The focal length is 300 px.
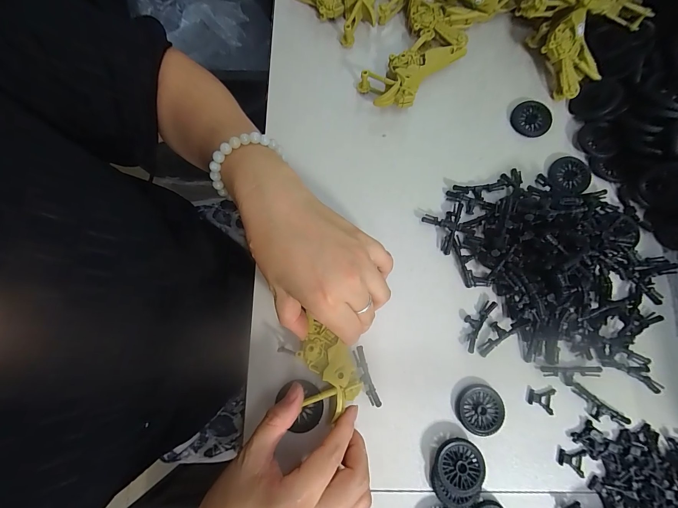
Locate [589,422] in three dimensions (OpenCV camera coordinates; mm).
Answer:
(207, 139, 249)

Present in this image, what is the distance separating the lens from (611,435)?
24.7 cm

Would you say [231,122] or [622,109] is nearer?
[231,122]

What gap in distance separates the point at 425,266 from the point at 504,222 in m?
0.08

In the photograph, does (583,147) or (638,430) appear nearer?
(638,430)

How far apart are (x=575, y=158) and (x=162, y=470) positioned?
1.583 ft

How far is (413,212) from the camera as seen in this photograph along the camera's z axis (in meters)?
0.29

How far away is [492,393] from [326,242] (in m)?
0.19

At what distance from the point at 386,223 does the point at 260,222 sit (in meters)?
0.13

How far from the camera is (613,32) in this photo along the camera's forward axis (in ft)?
1.02

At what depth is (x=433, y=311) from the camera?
0.27 meters

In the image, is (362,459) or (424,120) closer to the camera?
(362,459)

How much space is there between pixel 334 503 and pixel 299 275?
0.15 metres

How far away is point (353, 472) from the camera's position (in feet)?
0.66

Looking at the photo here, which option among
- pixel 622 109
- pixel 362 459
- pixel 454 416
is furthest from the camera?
pixel 622 109

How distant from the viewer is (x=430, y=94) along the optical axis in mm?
306

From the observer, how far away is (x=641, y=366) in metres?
0.25

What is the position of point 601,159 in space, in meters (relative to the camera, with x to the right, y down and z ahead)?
(0.254, -0.092, 0.292)

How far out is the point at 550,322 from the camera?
259mm

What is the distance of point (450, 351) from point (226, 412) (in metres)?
0.23

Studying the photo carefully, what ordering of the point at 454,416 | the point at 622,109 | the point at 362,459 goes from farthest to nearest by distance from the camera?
1. the point at 622,109
2. the point at 454,416
3. the point at 362,459

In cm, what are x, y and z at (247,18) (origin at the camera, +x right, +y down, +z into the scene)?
(-16.9, -43.6, 55.8)

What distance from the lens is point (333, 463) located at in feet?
0.65
